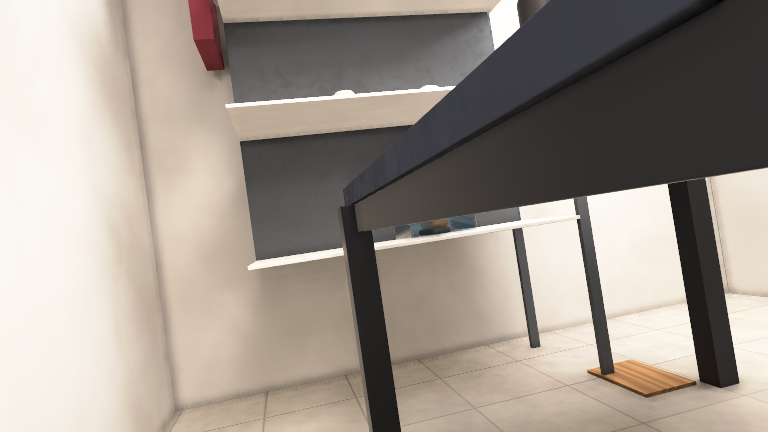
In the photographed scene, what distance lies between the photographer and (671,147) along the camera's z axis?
219 mm

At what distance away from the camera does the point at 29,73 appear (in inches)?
41.65

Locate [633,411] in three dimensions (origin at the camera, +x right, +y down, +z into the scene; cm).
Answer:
(69.0, 54.0, 128.2)

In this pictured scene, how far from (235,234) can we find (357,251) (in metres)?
0.972

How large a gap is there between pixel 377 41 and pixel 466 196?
160.1 cm

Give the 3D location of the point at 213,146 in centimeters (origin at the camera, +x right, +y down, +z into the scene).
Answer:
(-71.4, -29.1, 194.1)

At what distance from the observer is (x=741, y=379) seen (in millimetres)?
1385

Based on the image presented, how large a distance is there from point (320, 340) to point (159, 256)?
2.438ft

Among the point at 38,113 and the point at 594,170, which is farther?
the point at 38,113

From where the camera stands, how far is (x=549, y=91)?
29.8 centimetres

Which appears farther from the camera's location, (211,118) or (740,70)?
(211,118)

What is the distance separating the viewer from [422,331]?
2085mm

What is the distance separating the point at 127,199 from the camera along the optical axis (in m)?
1.628

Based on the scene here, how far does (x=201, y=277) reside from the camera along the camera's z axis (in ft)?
6.235

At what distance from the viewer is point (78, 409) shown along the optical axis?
1.067 metres

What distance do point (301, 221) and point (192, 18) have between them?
0.813m

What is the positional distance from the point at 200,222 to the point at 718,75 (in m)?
1.941

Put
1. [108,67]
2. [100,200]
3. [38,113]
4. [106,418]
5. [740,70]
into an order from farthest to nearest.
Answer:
[108,67], [100,200], [106,418], [38,113], [740,70]

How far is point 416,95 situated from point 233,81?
0.745 metres

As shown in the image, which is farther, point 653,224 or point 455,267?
point 653,224

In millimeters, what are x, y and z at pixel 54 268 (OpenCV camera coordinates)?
(-744, 119, 1048)

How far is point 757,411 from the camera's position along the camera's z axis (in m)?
1.184

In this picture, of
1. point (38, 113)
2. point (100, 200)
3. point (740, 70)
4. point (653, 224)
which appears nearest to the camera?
point (740, 70)
